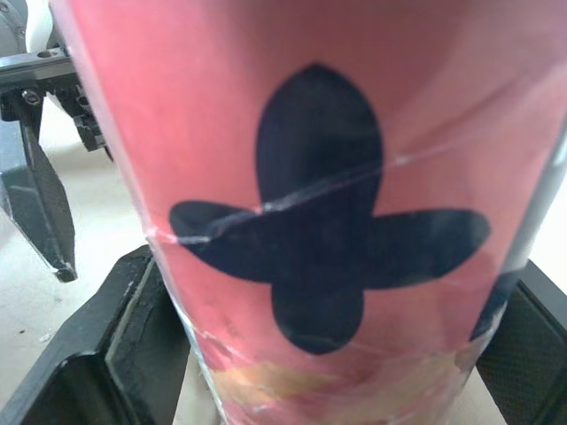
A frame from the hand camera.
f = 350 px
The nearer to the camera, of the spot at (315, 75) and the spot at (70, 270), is the spot at (315, 75).
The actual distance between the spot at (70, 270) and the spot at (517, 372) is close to 0.099 metres.
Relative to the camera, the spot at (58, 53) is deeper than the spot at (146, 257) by 0.051 metres.
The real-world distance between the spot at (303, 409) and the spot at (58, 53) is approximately 0.139 metres.
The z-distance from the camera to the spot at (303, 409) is 0.058 metres.
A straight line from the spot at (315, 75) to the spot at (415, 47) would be 0.010 metres long.
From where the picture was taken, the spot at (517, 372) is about 0.063 metres away.
